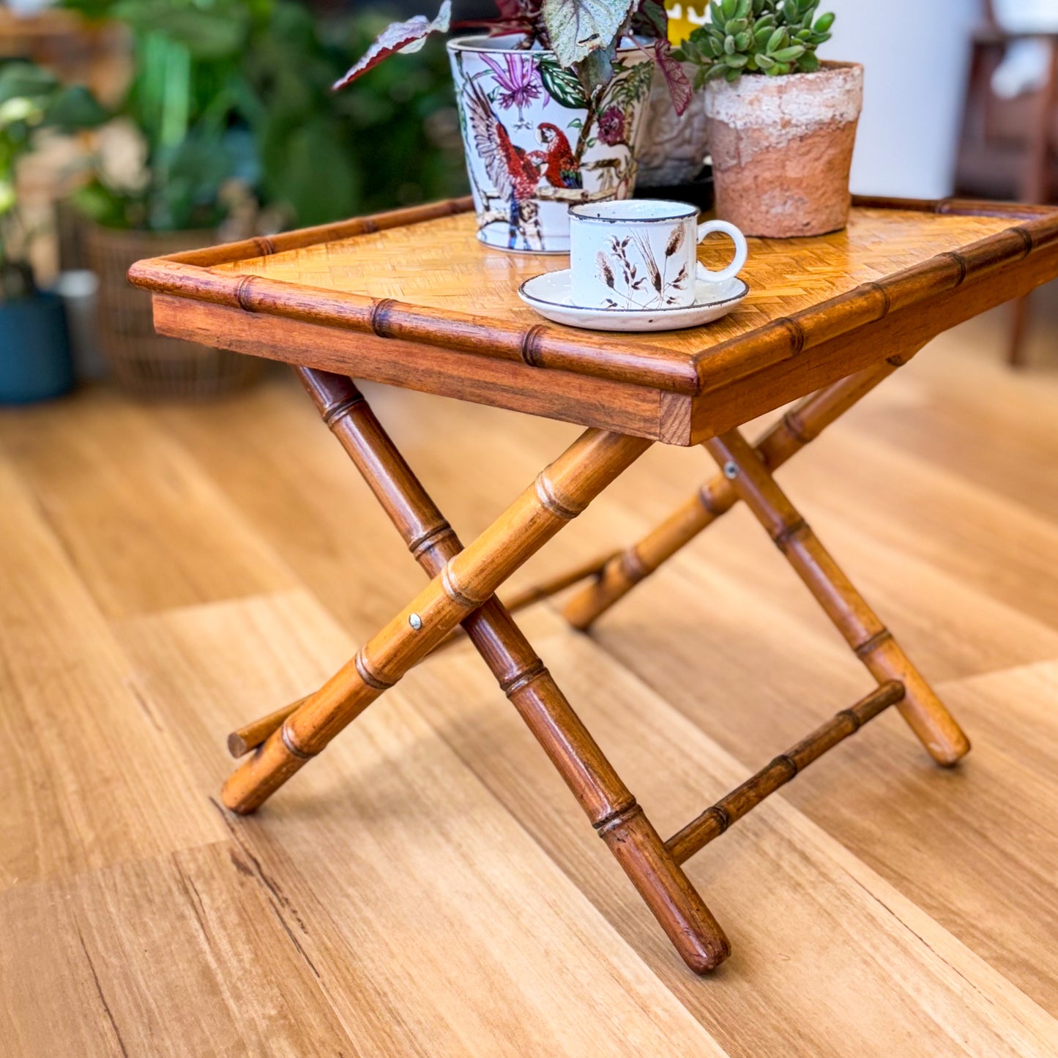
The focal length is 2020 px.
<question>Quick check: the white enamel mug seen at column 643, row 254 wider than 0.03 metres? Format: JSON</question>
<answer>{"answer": true}</answer>
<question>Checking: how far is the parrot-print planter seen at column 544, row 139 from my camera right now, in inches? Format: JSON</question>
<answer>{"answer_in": 60.5}</answer>
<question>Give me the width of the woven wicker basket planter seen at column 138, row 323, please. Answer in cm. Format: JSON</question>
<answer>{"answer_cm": 27.9}</answer>
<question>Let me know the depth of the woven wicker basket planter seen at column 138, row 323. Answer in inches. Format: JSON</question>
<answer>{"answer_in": 107.5}</answer>
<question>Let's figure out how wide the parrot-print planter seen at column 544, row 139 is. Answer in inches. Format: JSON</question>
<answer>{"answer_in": 6.1}</answer>
